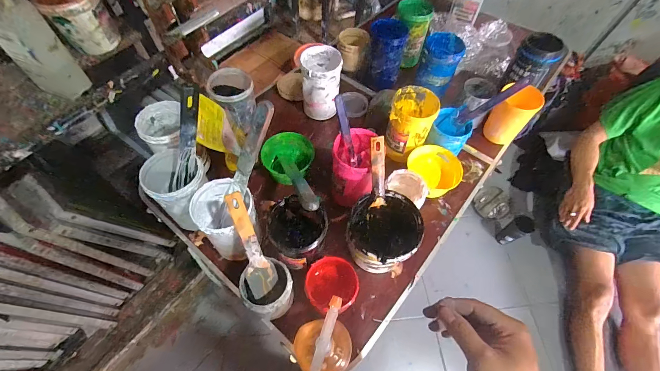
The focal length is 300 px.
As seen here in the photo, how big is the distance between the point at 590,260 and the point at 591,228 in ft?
0.51

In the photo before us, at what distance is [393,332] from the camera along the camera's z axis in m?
1.15

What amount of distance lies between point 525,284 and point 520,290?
36mm

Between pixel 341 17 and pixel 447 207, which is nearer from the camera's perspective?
pixel 447 207

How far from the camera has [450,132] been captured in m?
0.69

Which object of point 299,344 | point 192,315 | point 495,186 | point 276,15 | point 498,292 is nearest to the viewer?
point 299,344

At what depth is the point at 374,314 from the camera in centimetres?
54.9

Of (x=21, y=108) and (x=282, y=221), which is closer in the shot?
(x=282, y=221)

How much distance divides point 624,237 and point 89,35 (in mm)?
1857

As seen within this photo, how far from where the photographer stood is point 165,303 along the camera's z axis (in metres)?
1.08

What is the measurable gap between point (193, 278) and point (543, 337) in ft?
4.65

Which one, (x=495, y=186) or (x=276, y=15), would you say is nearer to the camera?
(x=495, y=186)

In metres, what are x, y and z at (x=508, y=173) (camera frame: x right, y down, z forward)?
(0.901, -0.058, 1.526)

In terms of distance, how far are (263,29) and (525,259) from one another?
185.7 centimetres

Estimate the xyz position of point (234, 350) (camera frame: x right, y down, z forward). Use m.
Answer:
(-0.355, 0.614, 1.124)

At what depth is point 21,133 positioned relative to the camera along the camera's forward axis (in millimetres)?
635

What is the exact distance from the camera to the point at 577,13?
5.398 feet

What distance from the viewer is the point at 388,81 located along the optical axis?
32.10 inches

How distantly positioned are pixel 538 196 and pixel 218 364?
5.191 feet

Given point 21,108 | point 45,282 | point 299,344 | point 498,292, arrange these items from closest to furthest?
point 299,344 → point 21,108 → point 45,282 → point 498,292

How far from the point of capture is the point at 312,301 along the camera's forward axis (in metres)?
0.50

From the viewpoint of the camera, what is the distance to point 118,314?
1041 mm

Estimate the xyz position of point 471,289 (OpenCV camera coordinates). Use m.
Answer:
(0.628, 0.460, 1.344)
